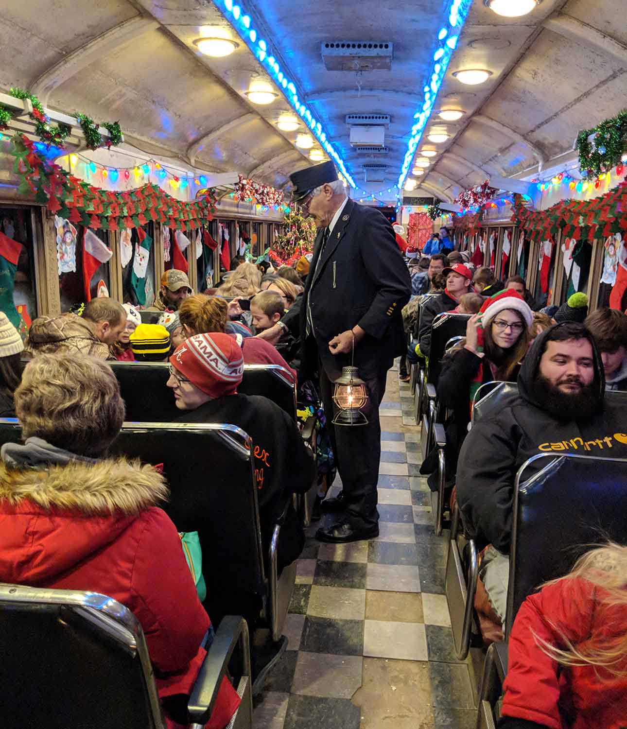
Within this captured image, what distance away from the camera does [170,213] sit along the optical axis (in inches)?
281

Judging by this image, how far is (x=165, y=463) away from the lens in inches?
66.3

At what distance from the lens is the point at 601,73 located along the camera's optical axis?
4.92 meters

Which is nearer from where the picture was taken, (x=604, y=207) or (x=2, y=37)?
(x=2, y=37)

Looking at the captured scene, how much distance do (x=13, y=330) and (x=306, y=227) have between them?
25.4ft

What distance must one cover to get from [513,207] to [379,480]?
20.0ft

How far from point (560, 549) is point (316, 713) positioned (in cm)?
113

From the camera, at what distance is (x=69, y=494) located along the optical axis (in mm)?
1095

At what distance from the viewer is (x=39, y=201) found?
169 inches

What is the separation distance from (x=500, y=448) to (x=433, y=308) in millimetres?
3282

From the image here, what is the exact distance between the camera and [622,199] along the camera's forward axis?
429 centimetres

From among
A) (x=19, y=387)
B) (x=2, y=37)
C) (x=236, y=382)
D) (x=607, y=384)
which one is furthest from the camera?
(x=2, y=37)

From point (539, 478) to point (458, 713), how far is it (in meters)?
1.10

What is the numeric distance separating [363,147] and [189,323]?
1049 centimetres

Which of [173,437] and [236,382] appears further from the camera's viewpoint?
[236,382]

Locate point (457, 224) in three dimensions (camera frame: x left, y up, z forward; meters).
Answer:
(-3.99, 3.90, 16.42)

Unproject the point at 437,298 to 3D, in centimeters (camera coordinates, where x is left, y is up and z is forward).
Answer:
(-108, 57, 515)

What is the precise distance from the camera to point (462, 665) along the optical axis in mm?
2359

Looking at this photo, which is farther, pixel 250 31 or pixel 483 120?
pixel 483 120

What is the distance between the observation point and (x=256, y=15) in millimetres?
4703

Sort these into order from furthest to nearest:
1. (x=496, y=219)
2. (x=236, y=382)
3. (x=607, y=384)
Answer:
(x=496, y=219) > (x=607, y=384) > (x=236, y=382)

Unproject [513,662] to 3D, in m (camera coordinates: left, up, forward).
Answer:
(-0.43, -0.65, 1.28)

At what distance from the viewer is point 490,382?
2453 millimetres
